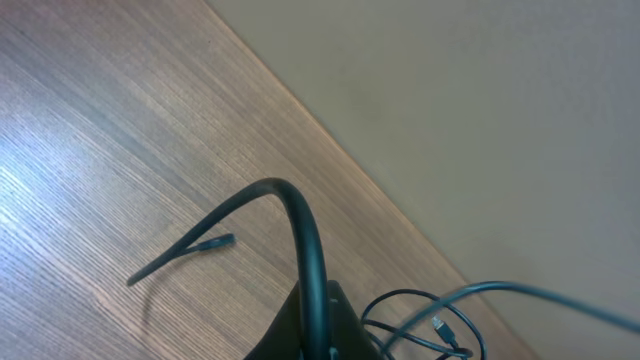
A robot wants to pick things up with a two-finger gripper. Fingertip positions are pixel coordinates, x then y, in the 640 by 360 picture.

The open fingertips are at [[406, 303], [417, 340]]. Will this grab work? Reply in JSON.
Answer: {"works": false, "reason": "blocked"}

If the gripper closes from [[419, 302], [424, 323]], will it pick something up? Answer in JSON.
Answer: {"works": true}

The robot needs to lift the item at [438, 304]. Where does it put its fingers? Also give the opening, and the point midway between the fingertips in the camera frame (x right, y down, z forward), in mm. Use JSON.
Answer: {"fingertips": [[422, 299], [428, 321]], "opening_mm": 33, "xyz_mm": [167, 206, 513]}

